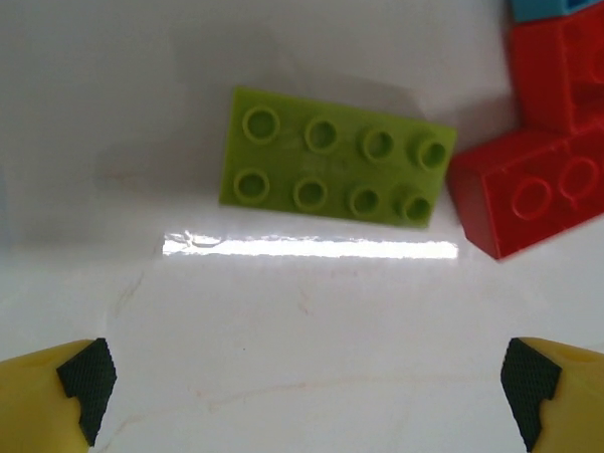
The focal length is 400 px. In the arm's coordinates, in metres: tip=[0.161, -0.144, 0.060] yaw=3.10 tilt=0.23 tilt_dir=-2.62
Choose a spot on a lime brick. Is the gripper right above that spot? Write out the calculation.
Lime brick: pixel (335, 159)
Spot straight below the gripper: (277, 270)
Gap right in the picture ≈ 0.014 m
Gap up in the picture ≈ 0.042 m
Picture right, in the arm's axes = (cos(yaw), sin(yaw)) = (cos(3.10), sin(3.10)) = (-0.999, 0.042)
Picture up, in the arm's axes = (-sin(yaw), cos(yaw)) = (-0.042, -0.999)
Move = gap right × picture right + gap up × picture up = 0.014 × (-0.999, 0.042) + 0.042 × (-0.042, -0.999) = (-0.016, -0.041) m
New position = tip + move = (0.161, -0.144) + (-0.016, -0.041) = (0.145, -0.185) m
Distance to move = √((-0.016)² + (-0.041)²) = 0.044 m
Lined up (within 0.02 m)? 0.044 ≥ 0.02, so no
